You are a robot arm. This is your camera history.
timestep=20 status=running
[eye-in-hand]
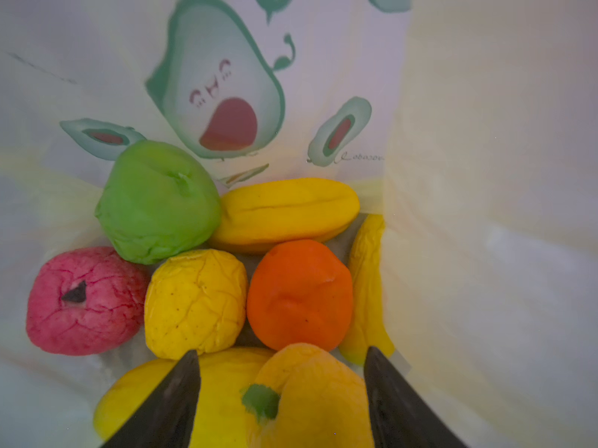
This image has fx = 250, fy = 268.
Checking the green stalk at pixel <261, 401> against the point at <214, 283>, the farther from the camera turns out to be the point at <214, 283>.
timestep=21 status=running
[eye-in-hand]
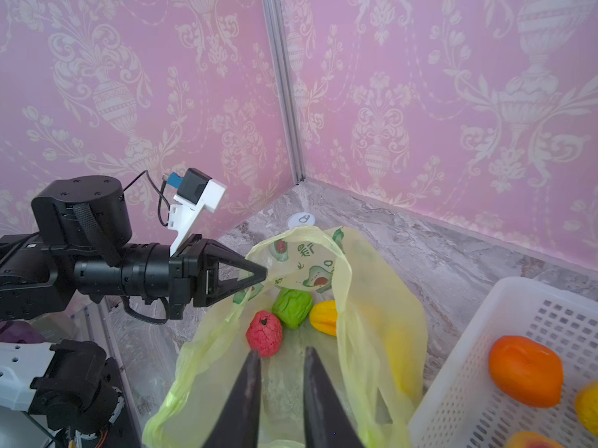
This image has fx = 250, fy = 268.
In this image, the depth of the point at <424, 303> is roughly 19.5 in.
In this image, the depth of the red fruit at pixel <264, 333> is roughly 16.9 in.
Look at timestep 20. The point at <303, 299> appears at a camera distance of 6.0 in.
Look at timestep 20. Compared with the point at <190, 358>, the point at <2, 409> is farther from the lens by 3.2 in.
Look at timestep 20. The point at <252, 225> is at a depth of 7.3 in.
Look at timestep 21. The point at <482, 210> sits 23.6 in from the camera.
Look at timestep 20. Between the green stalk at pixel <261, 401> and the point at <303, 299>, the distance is 2.2 in.
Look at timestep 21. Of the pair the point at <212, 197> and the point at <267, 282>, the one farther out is the point at <267, 282>.
